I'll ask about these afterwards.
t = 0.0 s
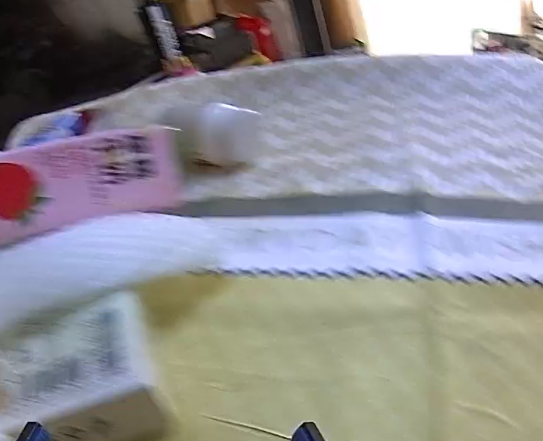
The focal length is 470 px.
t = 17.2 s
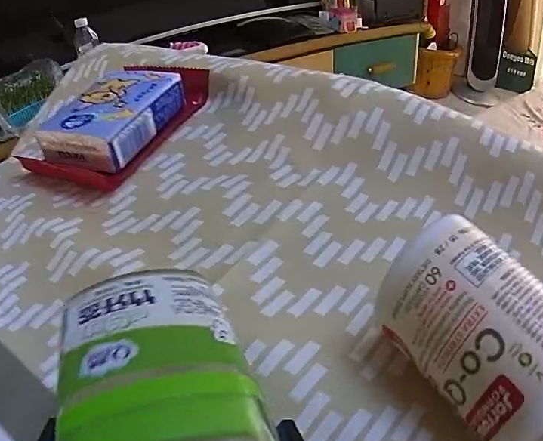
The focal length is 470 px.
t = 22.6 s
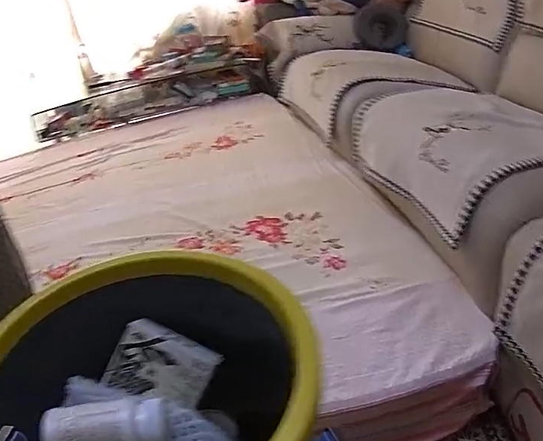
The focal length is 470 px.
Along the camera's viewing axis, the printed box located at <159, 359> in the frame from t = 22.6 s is 334 mm out.
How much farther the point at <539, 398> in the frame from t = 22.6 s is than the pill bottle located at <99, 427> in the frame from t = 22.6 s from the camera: 460 mm.
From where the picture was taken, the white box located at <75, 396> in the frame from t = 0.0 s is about 147 mm away.
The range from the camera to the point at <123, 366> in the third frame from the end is 156 mm.
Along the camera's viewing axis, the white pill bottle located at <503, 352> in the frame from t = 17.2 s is 106 mm out.
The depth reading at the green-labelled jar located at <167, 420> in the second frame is 82 mm.
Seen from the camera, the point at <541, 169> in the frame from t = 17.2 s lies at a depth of 213 mm.
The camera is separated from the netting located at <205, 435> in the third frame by 291 mm.
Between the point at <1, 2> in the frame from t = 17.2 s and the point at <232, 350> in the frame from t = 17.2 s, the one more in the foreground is the point at <232, 350> in the frame from t = 17.2 s.
